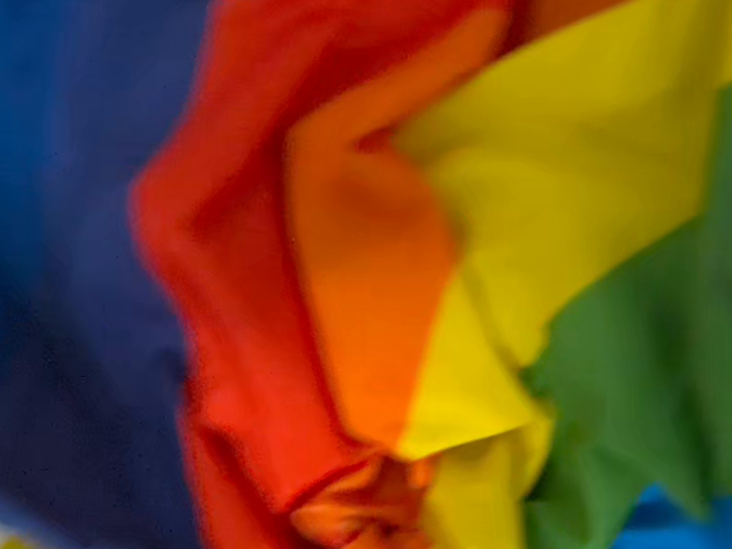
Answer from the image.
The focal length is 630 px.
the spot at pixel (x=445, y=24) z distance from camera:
0.162 m.
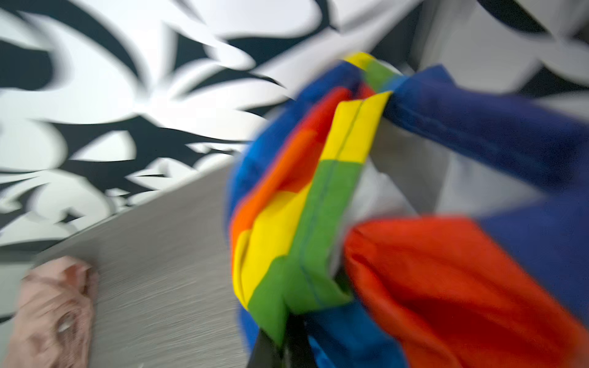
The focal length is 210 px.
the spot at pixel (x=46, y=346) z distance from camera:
0.451 m.
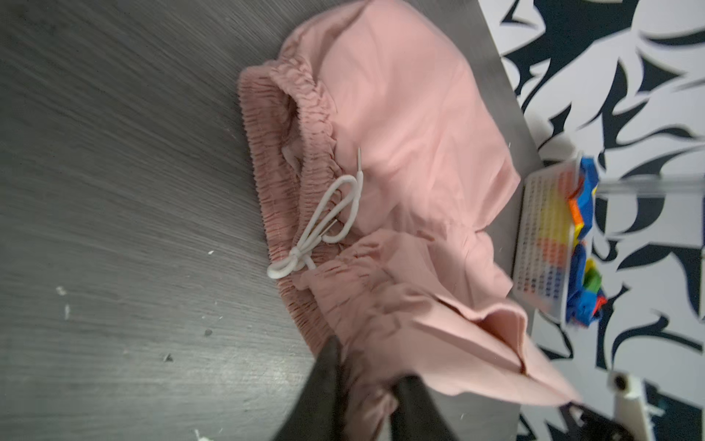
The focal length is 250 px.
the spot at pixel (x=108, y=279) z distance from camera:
0.139 m.
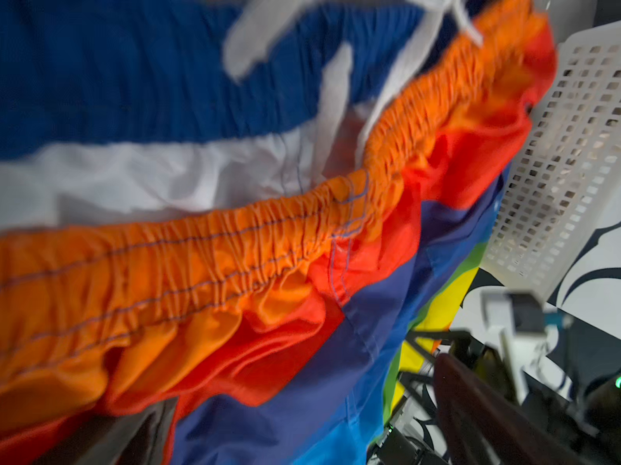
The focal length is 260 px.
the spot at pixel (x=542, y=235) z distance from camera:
0.334 m.
